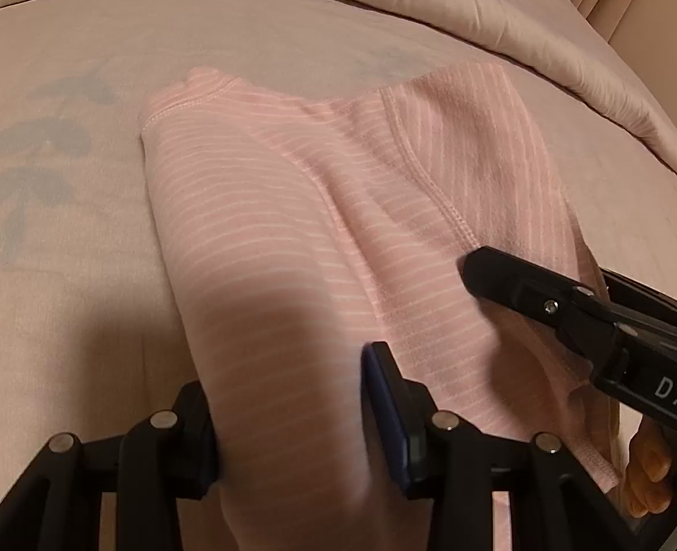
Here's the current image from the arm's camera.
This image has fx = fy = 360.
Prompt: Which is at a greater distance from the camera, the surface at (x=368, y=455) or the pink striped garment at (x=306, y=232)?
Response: pink striped garment at (x=306, y=232)

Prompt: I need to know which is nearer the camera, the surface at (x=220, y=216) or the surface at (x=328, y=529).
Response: surface at (x=328, y=529)

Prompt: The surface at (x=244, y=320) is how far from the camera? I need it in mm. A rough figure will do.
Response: 91

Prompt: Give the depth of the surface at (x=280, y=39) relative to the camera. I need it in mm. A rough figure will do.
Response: 240

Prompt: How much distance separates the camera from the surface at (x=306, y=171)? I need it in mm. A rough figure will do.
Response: 147

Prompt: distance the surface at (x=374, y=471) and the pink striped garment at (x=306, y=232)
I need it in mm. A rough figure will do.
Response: 77

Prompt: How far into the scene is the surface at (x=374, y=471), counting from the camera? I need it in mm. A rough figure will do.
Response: 82

